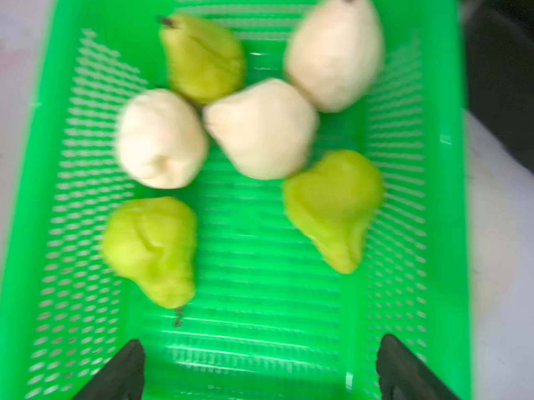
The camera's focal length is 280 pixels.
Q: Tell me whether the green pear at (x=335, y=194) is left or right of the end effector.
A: right
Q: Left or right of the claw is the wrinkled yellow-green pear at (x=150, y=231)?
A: left
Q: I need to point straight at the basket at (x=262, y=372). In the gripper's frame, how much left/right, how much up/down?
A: right 3 millimetres, then down 147 millimetres
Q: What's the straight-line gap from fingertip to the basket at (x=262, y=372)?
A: 171 millimetres
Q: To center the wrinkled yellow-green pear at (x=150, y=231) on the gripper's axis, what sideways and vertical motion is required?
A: left 80 millimetres, then down 28 millimetres
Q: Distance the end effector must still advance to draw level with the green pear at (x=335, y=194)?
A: 108 millimetres
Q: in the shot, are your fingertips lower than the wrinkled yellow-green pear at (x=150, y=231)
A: yes
